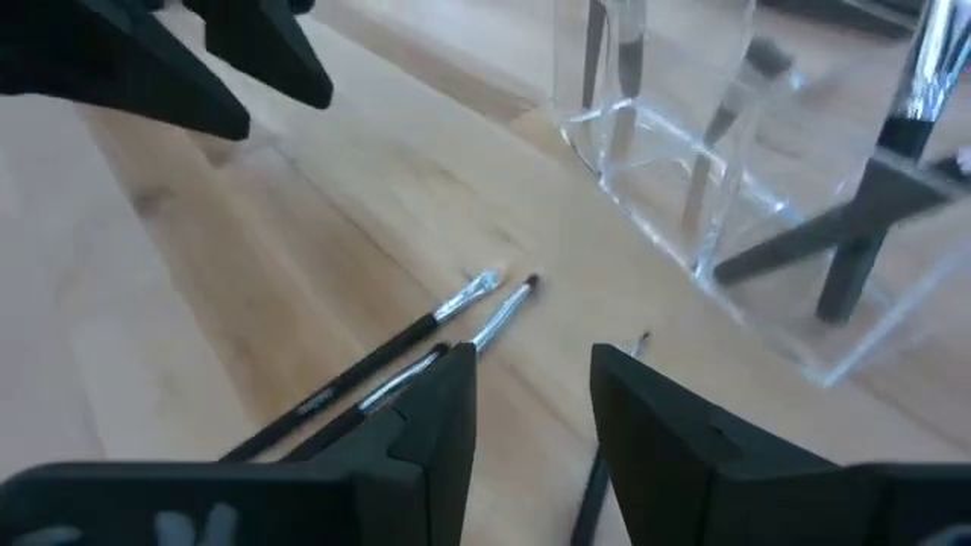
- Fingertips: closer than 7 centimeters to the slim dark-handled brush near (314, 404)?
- No.
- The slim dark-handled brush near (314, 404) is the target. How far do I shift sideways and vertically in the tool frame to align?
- 7.1 centimeters left; 4.8 centimeters down.
